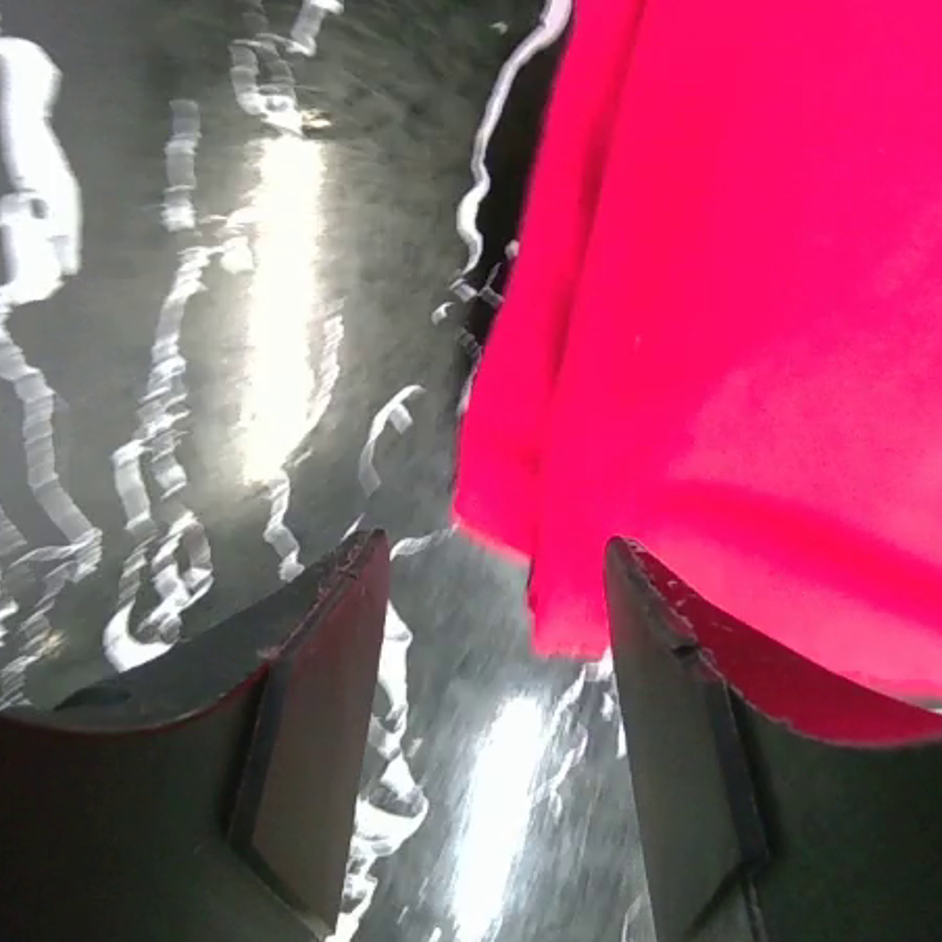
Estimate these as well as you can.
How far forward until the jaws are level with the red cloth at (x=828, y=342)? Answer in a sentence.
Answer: For the fingertips to be even with the red cloth at (x=828, y=342), the arm must advance 41 millimeters.
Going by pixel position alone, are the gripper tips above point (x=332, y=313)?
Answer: No.
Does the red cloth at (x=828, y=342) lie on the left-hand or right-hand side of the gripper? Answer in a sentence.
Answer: Relative to my fingers, the red cloth at (x=828, y=342) is on my right.
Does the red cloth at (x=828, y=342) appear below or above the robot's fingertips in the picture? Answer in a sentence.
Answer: In the picture, the red cloth at (x=828, y=342) is above the robot's fingertips.
